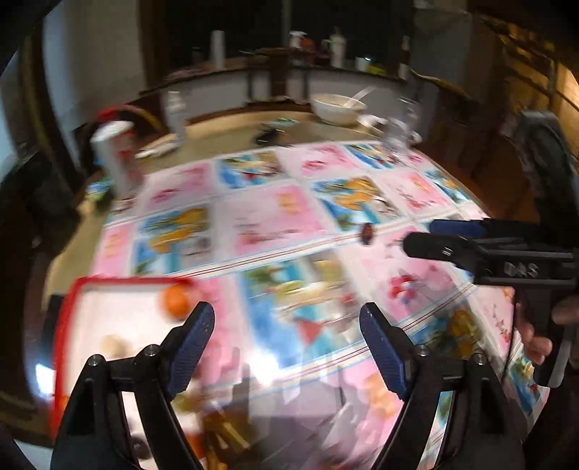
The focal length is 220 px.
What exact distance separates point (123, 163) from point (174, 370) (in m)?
0.401

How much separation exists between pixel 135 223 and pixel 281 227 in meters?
0.249

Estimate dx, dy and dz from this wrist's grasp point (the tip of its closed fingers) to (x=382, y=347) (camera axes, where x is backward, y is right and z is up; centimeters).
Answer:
(4.7, 4.2, -1.0)

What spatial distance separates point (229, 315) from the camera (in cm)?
22.6

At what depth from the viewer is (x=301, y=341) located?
210 millimetres

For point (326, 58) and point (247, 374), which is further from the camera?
point (326, 58)

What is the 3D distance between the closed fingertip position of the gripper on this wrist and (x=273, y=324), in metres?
0.105

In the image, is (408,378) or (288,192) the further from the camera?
(288,192)

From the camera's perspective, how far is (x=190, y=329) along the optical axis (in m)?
0.087

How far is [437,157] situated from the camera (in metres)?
0.553

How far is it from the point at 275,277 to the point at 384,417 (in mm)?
200

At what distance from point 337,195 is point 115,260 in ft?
1.223

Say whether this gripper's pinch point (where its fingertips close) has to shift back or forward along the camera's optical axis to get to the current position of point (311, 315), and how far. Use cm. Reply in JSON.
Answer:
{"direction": "forward", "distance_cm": 9.9}

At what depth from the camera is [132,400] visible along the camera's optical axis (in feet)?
0.477

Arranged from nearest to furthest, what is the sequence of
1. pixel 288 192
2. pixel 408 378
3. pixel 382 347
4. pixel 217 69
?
pixel 408 378 < pixel 382 347 < pixel 288 192 < pixel 217 69

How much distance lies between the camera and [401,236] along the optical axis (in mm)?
306

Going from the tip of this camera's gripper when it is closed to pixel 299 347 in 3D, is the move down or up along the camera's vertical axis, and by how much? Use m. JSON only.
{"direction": "down", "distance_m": 0.069}

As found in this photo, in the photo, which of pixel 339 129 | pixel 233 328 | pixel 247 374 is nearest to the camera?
pixel 247 374

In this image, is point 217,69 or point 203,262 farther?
point 217,69

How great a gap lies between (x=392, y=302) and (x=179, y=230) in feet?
1.001

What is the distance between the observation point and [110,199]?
1.185ft

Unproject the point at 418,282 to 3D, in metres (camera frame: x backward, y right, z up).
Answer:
(-0.255, 0.174, -0.050)

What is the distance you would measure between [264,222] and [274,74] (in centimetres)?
128.9

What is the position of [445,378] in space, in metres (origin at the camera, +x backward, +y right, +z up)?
(-0.053, 0.056, -0.048)

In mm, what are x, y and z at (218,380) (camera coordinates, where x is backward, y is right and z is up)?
(-180, -66, -132)

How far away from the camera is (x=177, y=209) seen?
13.18 inches

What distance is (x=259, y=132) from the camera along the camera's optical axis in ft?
1.774
